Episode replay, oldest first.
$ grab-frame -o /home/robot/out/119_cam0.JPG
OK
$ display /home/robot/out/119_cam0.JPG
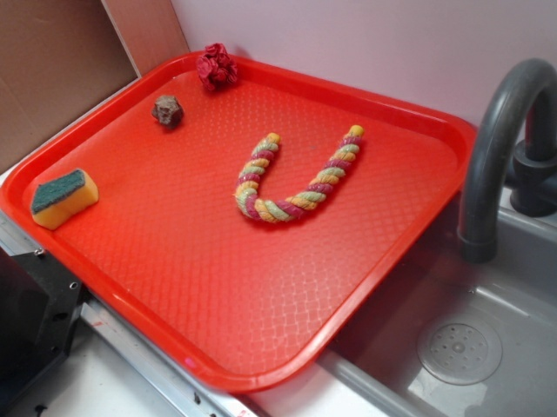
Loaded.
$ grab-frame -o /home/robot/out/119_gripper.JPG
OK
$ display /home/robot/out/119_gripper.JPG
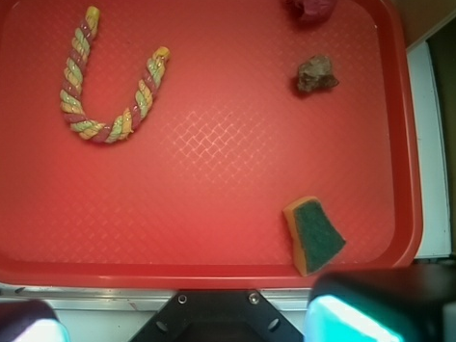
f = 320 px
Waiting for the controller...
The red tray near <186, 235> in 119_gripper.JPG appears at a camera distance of 28.4 cm.
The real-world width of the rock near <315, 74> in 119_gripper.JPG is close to 3.2 cm.
